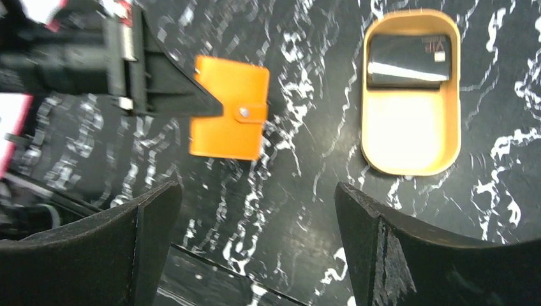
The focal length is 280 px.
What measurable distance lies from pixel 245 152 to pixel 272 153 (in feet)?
0.257

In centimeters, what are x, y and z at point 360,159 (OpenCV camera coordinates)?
(11.6, 0.4, 35.8)

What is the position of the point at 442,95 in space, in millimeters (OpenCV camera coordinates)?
(209, -73, 334)

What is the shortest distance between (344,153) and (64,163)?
0.474 meters

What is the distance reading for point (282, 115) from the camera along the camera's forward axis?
15.37 inches

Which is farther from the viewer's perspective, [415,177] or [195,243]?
[195,243]

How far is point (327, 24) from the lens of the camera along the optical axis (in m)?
0.387

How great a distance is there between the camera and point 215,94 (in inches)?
11.51

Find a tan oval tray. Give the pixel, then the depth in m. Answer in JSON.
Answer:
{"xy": [411, 138], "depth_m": 0.344}

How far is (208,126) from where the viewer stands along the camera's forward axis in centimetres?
29.7

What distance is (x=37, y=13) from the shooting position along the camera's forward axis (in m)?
0.469

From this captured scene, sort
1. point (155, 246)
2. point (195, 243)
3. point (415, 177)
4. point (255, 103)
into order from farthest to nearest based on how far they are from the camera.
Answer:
1. point (195, 243)
2. point (415, 177)
3. point (255, 103)
4. point (155, 246)

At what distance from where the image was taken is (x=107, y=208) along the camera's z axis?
0.447 meters

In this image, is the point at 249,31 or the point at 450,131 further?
the point at 249,31

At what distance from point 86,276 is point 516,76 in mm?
441

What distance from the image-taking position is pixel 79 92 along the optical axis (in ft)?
0.829

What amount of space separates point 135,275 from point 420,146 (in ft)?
1.117

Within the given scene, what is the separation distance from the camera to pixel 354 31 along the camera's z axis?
1.238 ft

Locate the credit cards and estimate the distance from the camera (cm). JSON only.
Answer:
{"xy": [408, 57], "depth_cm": 32.9}
